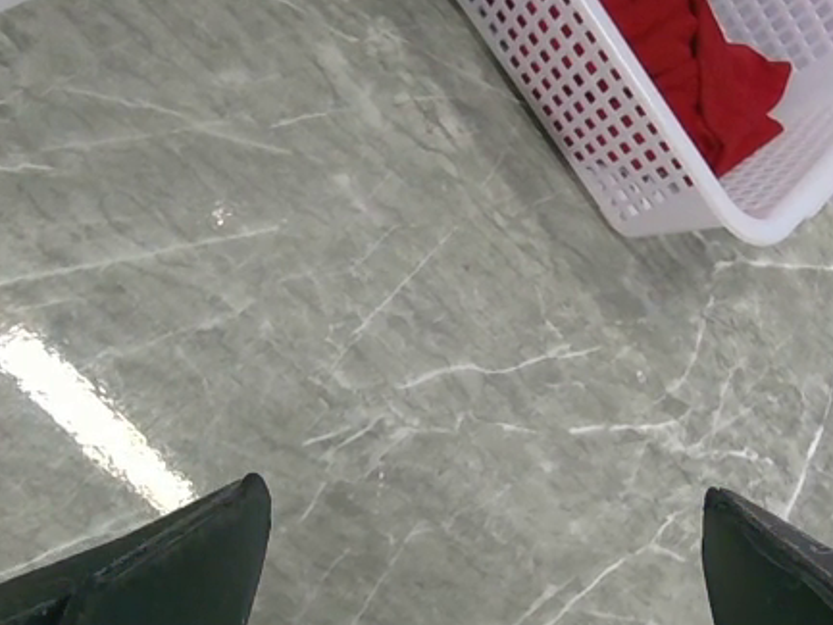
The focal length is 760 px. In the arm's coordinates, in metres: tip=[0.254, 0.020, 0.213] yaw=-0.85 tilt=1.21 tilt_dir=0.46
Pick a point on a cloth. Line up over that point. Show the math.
Cloth: at (718, 85)
Going straight down, the gripper lands at: (225, 551)
Offset right in the picture: about 0.262 m
Offset up in the picture: about 0.304 m
Picture right, in the arm's axes = (cos(yaw), sin(yaw)) = (cos(-0.85), sin(-0.85)) = (0.660, -0.751)
Picture up, in the arm's axes = (-sin(yaw), cos(yaw)) = (0.751, 0.660)
Move = offset right * picture right + offset up * picture up = 0.262 * (0.660, -0.751) + 0.304 * (0.751, 0.660) = (0.401, 0.004) m
Goal = tip + move = (0.254, 0.020) + (0.401, 0.004) = (0.655, 0.024) m
Length of the move = sqrt(0.401^2 + 0.004^2) = 0.401 m
Lined up before the move (within 0.02 m)? 0.401 >= 0.02, so no
